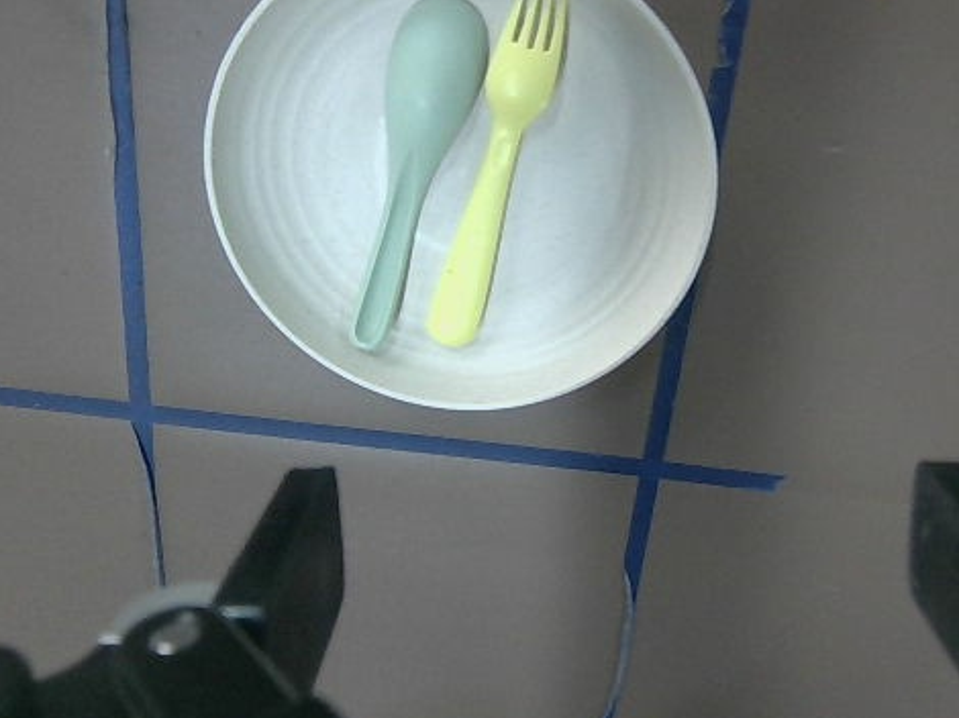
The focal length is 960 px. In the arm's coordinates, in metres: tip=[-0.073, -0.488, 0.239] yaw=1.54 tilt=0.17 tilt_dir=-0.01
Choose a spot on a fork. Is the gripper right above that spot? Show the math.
Fork: at (523, 74)
Spot straight below the gripper: (593, 128)
Error right in the picture ≈ -0.027 m
Error up in the picture ≈ 0.025 m
Picture right, in the arm's axes = (cos(yaw), sin(yaw)) = (cos(1.54), sin(1.54)) = (0.031, 1.000)
Picture up, in the arm's axes = (-sin(yaw), cos(yaw)) = (-1.000, 0.031)
Move = error right * picture right + error up * picture up = -0.027 * (0.031, 1.000) + 0.025 * (-1.000, 0.031) = (-0.026, -0.026) m
Target = tip + move = (-0.073, -0.488) + (-0.026, -0.026) = (-0.099, -0.514) m
Distance to move = sqrt((-0.026)^2 + (-0.026)^2) = 0.037 m
Lined up (within 0.02 m)? 0.037 >= 0.02, so no
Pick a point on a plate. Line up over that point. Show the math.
Plate: at (613, 192)
Spot straight below the gripper: (593, 128)
Error right in the picture ≈ 0.008 m
Error up in the picture ≈ -0.028 m
Picture right, in the arm's axes = (cos(yaw), sin(yaw)) = (cos(1.54), sin(1.54)) = (0.031, 1.000)
Picture up, in the arm's axes = (-sin(yaw), cos(yaw)) = (-1.000, 0.031)
Move = error right * picture right + error up * picture up = 0.008 * (0.031, 1.000) + (-0.028) * (-1.000, 0.031) = (0.028, 0.007) m
Target = tip + move = (-0.073, -0.488) + (0.028, 0.007) = (-0.045, -0.481) m
Distance to move = sqrt(0.028^2 + 0.007^2) = 0.029 m
Lined up before moving (within 0.02 m)? 0.029 >= 0.02, so no
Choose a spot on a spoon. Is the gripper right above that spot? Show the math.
Spoon: at (441, 39)
Spot straight below the gripper: (593, 128)
Error right in the picture ≈ -0.058 m
Error up in the picture ≈ 0.039 m
Picture right, in the arm's axes = (cos(yaw), sin(yaw)) = (cos(1.54), sin(1.54)) = (0.031, 1.000)
Picture up, in the arm's axes = (-sin(yaw), cos(yaw)) = (-1.000, 0.031)
Move = error right * picture right + error up * picture up = -0.058 * (0.031, 1.000) + 0.039 * (-1.000, 0.031) = (-0.041, -0.057) m
Target = tip + move = (-0.073, -0.488) + (-0.041, -0.057) = (-0.114, -0.545) m
Distance to move = sqrt((-0.041)^2 + (-0.057)^2) = 0.070 m
Lined up (within 0.02 m)? 0.070 >= 0.02, so no
